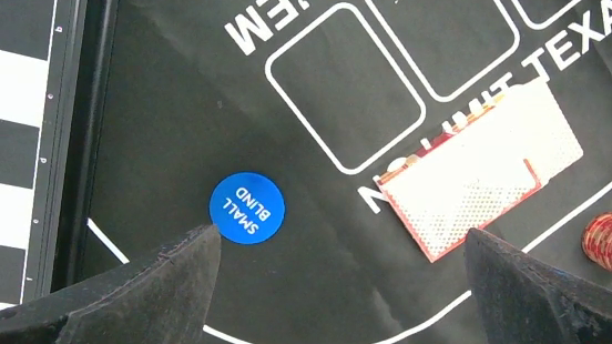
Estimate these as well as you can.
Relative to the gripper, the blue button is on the left.
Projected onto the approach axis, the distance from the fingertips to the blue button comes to 9.2 centimeters.
